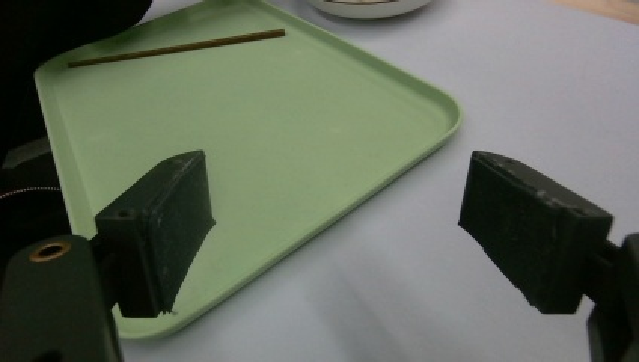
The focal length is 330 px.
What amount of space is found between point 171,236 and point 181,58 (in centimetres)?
33.3

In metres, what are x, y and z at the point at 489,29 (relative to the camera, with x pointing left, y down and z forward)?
(-0.174, -0.155, 0.333)

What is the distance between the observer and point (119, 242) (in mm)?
69

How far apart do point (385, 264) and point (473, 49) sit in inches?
9.66

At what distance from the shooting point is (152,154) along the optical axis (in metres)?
0.257

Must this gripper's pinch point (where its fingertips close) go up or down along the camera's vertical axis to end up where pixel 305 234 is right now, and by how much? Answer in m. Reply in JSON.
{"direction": "down", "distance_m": 0.024}

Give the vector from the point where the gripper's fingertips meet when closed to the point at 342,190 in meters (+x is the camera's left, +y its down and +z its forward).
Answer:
(-0.007, 0.000, 0.102)

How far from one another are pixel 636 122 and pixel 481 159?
0.222 m

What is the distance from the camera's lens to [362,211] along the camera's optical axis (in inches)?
8.06

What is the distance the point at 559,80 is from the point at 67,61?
49.6cm

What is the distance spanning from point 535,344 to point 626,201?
0.109 m

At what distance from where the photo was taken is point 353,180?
0.219m

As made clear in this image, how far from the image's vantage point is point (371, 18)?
0.374 m

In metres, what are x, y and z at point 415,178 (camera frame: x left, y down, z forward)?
(-0.064, -0.001, 0.217)

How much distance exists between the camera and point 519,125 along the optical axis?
0.781ft

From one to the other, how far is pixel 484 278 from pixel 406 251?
0.041m

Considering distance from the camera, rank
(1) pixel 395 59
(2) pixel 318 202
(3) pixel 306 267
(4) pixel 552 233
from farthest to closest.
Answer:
1. (1) pixel 395 59
2. (2) pixel 318 202
3. (3) pixel 306 267
4. (4) pixel 552 233

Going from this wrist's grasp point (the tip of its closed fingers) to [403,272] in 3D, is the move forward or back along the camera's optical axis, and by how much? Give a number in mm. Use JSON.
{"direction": "forward", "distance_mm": 63}

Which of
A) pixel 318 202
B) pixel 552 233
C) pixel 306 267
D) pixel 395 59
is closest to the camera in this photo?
pixel 552 233

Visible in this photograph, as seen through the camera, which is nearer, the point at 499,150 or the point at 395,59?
the point at 499,150

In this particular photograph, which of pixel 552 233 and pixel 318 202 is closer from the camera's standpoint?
pixel 552 233

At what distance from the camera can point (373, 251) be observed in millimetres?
186

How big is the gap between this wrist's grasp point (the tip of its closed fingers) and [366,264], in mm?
82

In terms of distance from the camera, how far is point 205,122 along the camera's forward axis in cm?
27.6

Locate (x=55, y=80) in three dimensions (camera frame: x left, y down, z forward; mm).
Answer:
(284, -107, 349)

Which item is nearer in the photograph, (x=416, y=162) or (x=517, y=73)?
(x=416, y=162)

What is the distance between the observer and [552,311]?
74mm
